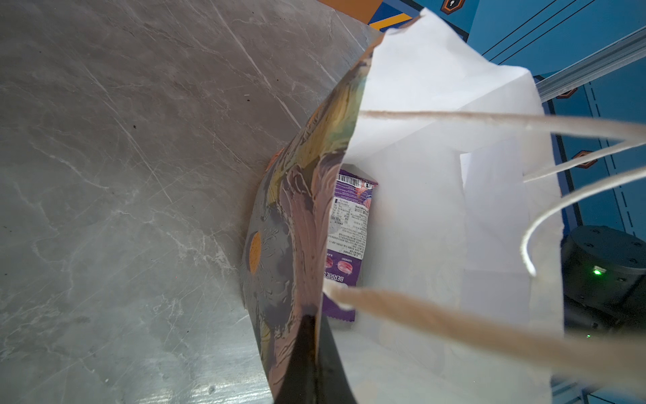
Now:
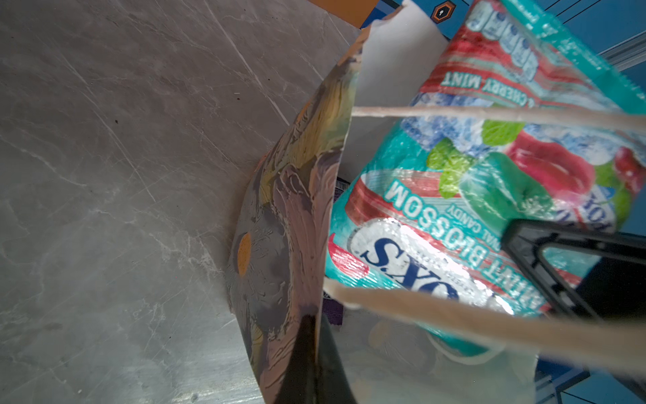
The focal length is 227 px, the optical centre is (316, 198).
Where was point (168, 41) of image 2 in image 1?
[180, 47]
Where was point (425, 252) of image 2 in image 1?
moved
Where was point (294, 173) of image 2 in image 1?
[299, 173]
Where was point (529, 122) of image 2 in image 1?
moved
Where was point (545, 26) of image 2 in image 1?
moved
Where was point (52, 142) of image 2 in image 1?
[77, 148]
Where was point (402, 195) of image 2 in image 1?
moved
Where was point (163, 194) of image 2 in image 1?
[179, 195]
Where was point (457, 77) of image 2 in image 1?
moved
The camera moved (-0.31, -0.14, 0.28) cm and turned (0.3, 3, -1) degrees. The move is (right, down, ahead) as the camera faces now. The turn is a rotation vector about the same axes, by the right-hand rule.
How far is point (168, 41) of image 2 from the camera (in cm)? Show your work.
Match in image 1: (180, 47)
Lens distortion: small, but non-square pixels can throw off triangulation
Estimated depth ≈ 32.0 cm
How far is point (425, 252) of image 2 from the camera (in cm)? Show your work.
Match in image 1: it moved, so can't triangulate
Estimated depth ≈ 11.7 cm
